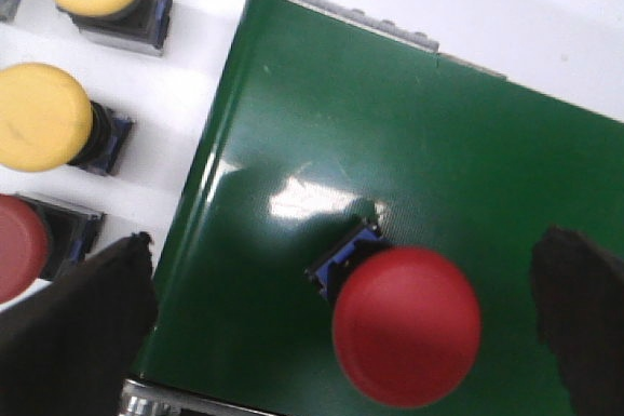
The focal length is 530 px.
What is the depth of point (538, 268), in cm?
10.3
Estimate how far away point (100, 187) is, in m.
0.257
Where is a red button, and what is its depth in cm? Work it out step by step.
Position in the image: (407, 324)
Edge pixels: (332, 337), (472, 288)
Size in pixels = √((472 − 332)² + (337 − 288)²) = 148 px
Real size ≈ 4.1 cm
Distance = focal length × real size / size in pixels = 530 × 4.1 / 148 = 14.7 cm
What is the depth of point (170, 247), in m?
0.197
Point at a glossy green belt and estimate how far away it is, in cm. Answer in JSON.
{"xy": [455, 183], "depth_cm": 21.4}
